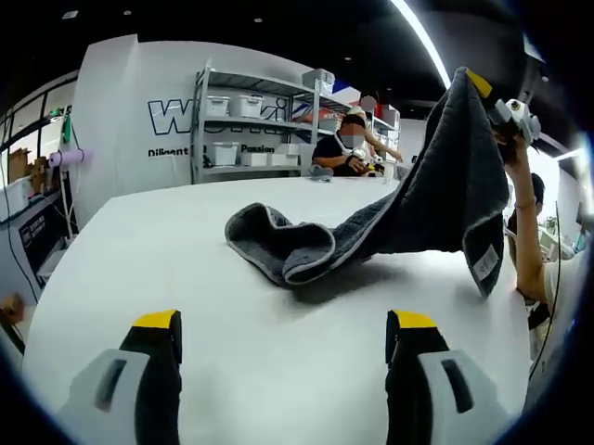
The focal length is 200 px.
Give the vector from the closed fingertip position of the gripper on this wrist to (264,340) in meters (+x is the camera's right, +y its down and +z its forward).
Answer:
(-0.024, 0.058, 0.034)

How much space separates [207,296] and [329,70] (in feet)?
15.201

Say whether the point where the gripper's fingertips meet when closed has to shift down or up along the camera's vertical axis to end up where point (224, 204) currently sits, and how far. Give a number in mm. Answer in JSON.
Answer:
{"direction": "up", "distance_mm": 109}

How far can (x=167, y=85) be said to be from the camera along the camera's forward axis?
1.723 meters

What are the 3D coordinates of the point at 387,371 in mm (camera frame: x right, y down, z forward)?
(84, 130, 121)

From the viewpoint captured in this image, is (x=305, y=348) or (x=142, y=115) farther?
(x=142, y=115)

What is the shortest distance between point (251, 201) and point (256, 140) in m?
2.771

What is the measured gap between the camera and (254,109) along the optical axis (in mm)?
1991

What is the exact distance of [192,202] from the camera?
568 millimetres

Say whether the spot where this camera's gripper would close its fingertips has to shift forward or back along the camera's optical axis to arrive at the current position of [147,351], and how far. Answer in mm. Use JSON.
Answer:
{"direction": "back", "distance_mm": 70}

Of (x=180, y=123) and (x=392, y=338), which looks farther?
(x=180, y=123)

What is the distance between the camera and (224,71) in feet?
5.392

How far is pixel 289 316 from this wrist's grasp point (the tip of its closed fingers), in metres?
0.082

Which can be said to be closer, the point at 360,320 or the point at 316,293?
the point at 360,320

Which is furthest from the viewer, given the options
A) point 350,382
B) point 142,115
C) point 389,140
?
point 389,140

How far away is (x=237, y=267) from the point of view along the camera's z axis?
26.8cm

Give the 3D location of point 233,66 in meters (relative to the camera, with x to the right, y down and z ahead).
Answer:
(-0.903, -2.418, 2.177)

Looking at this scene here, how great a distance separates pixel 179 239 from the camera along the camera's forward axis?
1.078 feet

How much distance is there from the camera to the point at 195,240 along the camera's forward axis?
333 mm

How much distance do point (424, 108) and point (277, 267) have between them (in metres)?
7.031

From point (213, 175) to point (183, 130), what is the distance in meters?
0.816

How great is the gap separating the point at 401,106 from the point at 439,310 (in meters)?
6.919

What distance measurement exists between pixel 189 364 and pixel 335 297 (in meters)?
0.178

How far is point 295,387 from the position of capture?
0.376ft

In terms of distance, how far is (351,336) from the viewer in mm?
166

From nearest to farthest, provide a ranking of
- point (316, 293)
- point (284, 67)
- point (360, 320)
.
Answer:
1. point (360, 320)
2. point (316, 293)
3. point (284, 67)

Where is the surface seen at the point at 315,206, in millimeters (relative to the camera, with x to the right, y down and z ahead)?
(70, -55, 602)
